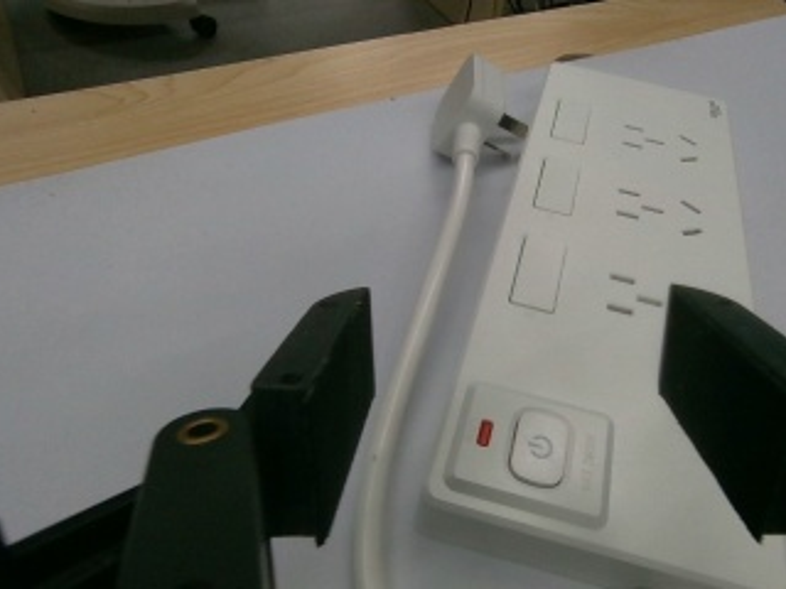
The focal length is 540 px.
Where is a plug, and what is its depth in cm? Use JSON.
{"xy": [470, 111], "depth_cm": 21.5}
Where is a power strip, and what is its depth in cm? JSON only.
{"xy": [571, 487], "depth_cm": 12.5}
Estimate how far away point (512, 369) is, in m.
0.145
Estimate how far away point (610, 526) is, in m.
0.122
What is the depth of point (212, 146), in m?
0.228
